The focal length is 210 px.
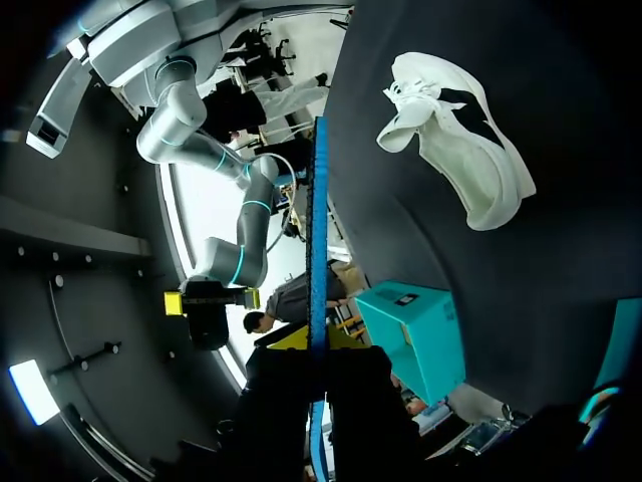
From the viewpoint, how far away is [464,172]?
0.21 meters

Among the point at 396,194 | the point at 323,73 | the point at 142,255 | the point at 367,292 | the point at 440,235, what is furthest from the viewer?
the point at 142,255

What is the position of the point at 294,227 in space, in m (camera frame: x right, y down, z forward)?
(-0.362, -0.269, 3.051)

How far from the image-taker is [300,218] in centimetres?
271.5

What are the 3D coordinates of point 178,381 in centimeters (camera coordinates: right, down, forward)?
(-205.3, 196.0, 209.3)

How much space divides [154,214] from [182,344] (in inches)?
82.17

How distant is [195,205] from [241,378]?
2.89 metres

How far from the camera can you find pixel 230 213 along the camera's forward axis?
3178mm

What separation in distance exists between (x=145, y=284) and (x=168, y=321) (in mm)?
675

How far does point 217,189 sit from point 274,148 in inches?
63.27

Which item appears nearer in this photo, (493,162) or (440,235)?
(493,162)

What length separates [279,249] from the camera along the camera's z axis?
10.687 ft

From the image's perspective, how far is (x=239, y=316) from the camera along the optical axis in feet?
10.09

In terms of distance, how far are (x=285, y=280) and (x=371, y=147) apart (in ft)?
9.57

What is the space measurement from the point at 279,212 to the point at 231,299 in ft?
9.85

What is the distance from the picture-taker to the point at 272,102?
1.52 meters

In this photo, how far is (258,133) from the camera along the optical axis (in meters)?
2.81

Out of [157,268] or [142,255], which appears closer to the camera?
[142,255]

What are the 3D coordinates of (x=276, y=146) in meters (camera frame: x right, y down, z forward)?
(-0.477, -1.107, 2.135)

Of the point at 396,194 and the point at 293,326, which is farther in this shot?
the point at 293,326

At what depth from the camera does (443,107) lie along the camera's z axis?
0.17 meters

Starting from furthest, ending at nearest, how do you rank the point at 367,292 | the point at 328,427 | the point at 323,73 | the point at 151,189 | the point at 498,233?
1. the point at 151,189
2. the point at 328,427
3. the point at 323,73
4. the point at 367,292
5. the point at 498,233

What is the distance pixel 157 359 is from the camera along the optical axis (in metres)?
1.95
